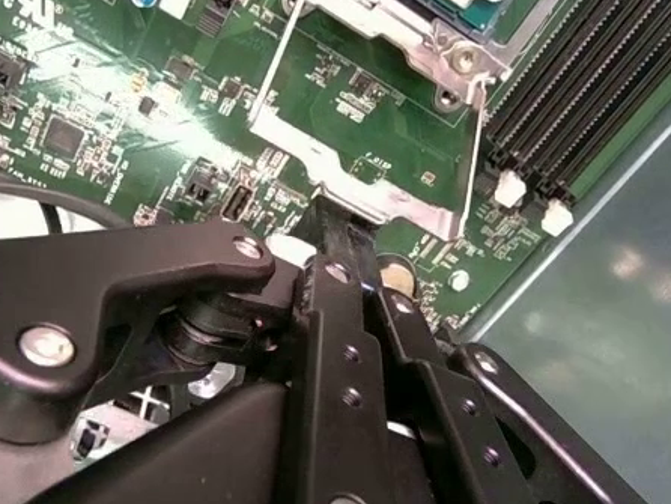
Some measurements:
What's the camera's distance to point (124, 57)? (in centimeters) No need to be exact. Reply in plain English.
From the viewpoint of this photo, point (124, 57) is 18 centimeters away.
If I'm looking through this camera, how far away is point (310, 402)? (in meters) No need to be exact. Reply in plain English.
Seen from the camera, point (310, 402) lies at a depth of 0.08 meters.
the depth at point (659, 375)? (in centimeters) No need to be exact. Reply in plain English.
Point (659, 375) lies at roughly 16 centimeters from the camera.
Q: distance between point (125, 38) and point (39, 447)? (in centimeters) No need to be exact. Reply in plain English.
The distance separating point (125, 38) and point (39, 447) is roughly 14 centimeters.
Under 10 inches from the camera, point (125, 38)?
Yes
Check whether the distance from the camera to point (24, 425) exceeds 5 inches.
No
